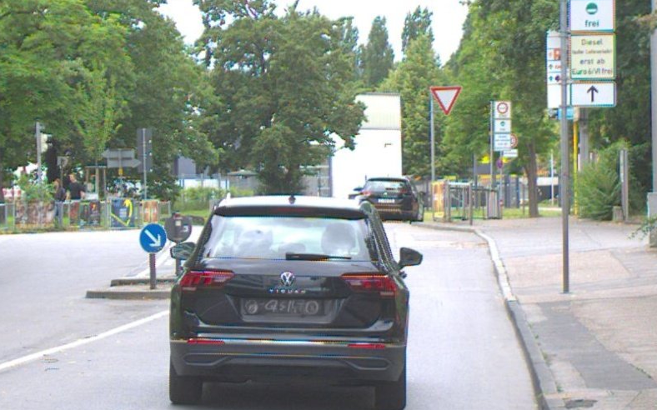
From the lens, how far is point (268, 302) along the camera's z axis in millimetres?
20646

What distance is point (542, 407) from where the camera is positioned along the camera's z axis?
74.2ft

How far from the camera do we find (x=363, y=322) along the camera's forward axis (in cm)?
2058

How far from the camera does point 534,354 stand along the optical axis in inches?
1139

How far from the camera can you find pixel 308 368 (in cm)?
2053

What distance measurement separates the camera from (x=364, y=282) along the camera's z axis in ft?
67.7

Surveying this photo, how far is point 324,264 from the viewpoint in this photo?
20597 mm

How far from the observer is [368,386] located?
20.7 meters

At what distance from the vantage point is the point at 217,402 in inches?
835
